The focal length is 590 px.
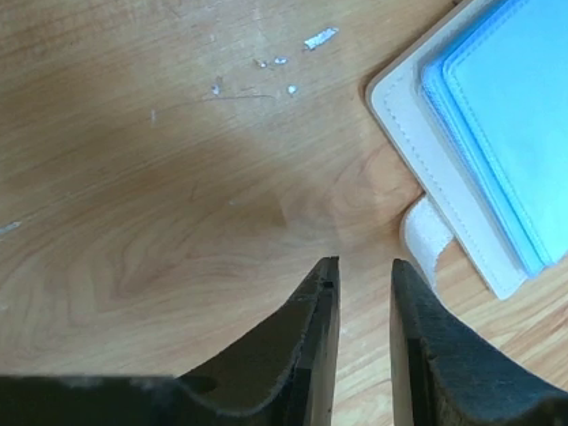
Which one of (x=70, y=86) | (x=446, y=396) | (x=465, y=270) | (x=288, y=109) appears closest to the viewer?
(x=446, y=396)

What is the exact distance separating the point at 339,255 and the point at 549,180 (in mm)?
73

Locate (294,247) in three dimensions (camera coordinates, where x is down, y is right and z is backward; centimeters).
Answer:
(0.9, 0.3, -16.0)

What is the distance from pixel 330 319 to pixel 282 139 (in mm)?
52

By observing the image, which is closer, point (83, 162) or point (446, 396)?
point (446, 396)

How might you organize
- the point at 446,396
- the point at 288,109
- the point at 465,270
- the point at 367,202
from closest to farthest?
the point at 446,396 < the point at 288,109 < the point at 367,202 < the point at 465,270

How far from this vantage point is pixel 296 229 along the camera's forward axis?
6.18 inches

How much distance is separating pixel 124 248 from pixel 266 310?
0.145ft

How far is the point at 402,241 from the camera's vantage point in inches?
6.83

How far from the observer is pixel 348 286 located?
17.4cm

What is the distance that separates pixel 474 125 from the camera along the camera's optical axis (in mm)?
155

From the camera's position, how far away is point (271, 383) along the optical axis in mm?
74

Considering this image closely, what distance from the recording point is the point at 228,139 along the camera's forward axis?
0.138 m

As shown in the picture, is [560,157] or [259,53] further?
[560,157]

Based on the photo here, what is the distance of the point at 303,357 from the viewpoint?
8.6cm

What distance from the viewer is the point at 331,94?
0.470ft

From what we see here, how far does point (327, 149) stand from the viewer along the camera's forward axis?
0.491 ft

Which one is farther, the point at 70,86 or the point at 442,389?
the point at 70,86

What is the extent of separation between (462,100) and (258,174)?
57mm

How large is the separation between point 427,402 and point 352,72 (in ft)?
0.307

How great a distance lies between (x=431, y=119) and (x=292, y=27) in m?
0.047

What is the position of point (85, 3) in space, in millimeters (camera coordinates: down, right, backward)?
(-39, -37, -115)

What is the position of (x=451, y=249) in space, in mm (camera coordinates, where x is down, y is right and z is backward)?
(12, 54, -185)
